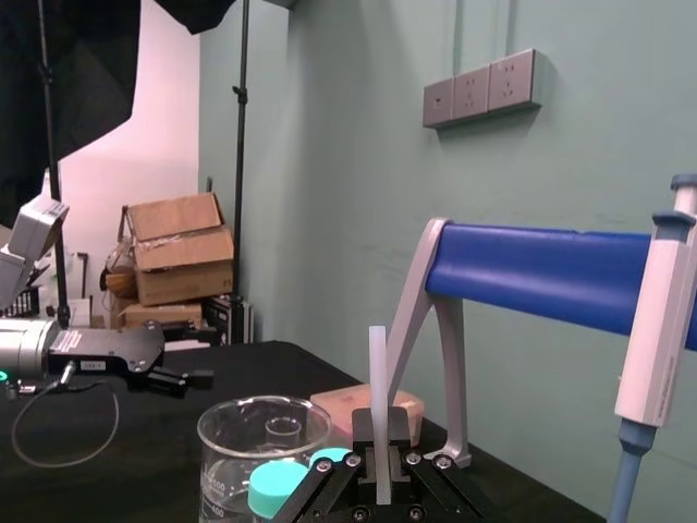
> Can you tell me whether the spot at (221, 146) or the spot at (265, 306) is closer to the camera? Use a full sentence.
Of the spot at (221, 146) and the spot at (265, 306), the camera is closer to the spot at (265, 306).
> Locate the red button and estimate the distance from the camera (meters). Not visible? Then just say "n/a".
n/a
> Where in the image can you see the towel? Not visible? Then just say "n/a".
n/a
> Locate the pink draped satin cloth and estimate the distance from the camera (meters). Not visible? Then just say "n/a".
n/a
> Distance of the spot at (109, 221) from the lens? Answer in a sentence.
The distance from the camera to the spot at (109, 221) comes out to 2.44m.
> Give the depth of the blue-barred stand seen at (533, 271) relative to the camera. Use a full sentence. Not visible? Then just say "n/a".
The range from the camera to the blue-barred stand seen at (533, 271) is 0.33m.
